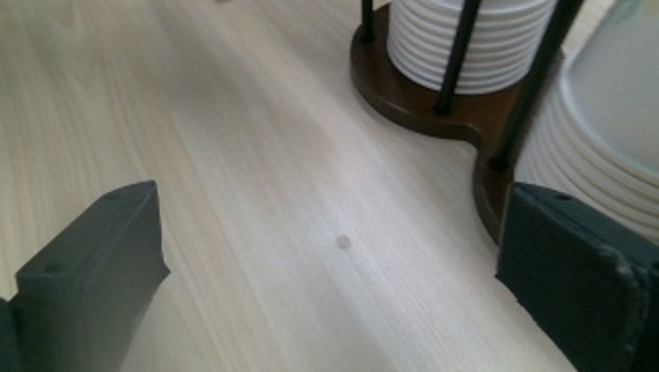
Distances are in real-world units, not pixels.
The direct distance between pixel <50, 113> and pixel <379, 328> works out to 22cm.
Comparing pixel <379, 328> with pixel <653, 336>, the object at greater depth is pixel <379, 328>.
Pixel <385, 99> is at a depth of 22cm.
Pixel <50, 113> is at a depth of 24cm.
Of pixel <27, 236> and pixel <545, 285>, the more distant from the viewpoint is pixel <27, 236>.
